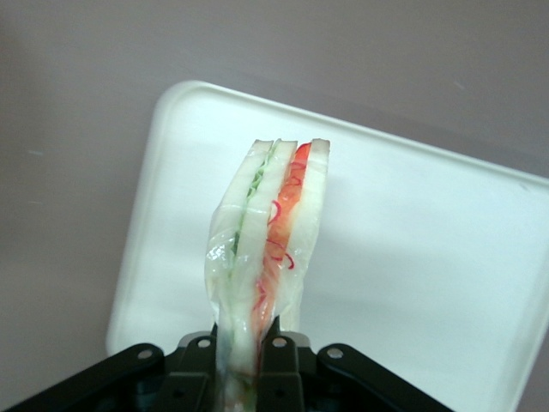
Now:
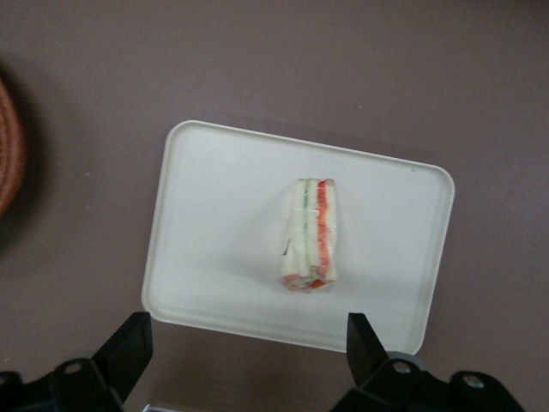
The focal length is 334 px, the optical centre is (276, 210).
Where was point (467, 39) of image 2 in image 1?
out of view
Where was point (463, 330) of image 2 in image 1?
out of view
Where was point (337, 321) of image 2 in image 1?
hidden
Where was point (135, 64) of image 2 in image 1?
out of view
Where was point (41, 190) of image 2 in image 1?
out of view
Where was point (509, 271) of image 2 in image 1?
out of view
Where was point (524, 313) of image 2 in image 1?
out of view
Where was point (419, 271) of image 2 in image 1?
[516, 334]
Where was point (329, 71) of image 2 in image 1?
[426, 27]
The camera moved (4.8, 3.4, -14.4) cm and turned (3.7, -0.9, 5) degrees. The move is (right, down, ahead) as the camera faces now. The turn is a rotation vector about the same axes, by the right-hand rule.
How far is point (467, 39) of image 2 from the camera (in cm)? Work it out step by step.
Match in image 1: out of view, so can't triangulate
Depth ≈ 42.7 cm
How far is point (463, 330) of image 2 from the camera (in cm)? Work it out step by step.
Match in image 1: out of view, so can't triangulate
Depth ≈ 44.9 cm
